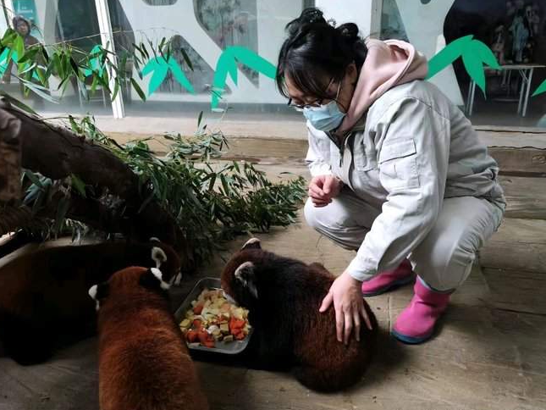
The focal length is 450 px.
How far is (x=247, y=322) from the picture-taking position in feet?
6.77

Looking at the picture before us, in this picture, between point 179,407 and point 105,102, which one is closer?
point 179,407

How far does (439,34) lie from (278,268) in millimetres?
2960

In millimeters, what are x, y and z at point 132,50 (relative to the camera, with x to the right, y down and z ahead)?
(-1430, -1571, 4577)

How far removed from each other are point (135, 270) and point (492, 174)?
164 centimetres

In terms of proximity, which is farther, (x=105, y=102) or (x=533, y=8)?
(x=105, y=102)

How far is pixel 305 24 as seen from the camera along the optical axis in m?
1.66

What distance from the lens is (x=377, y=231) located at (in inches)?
65.1

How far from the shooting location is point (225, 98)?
4.65 metres

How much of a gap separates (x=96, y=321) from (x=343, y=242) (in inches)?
51.9

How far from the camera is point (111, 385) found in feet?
4.52

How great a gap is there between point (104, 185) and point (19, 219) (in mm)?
412

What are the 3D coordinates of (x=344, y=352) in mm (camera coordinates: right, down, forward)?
(275, 564, 1711)

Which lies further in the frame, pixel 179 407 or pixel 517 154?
pixel 517 154

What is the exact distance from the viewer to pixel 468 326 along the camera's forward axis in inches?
84.6

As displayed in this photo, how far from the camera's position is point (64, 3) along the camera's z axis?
4799 mm

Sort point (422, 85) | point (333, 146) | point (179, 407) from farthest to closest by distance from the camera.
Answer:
point (333, 146) > point (422, 85) > point (179, 407)

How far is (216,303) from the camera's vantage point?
2.19m

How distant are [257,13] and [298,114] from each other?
1034 millimetres

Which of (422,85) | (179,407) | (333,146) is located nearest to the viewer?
(179,407)

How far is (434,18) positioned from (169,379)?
3710 millimetres

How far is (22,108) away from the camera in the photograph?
5.40 feet

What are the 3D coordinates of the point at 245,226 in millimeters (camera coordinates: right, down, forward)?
(-191, 152, 3162)
